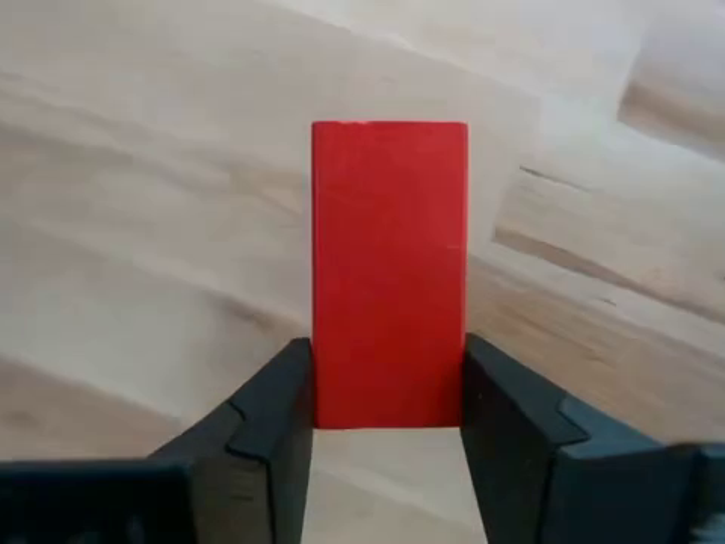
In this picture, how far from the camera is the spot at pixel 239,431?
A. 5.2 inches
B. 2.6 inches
B
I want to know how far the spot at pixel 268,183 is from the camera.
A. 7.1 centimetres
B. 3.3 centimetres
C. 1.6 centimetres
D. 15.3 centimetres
D
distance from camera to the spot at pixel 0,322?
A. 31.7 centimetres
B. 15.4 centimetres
B
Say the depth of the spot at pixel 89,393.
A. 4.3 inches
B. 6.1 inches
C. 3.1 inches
B
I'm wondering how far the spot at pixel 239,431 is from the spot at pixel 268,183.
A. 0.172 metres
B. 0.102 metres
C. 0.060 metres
B
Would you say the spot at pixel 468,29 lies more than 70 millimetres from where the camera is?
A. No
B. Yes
B
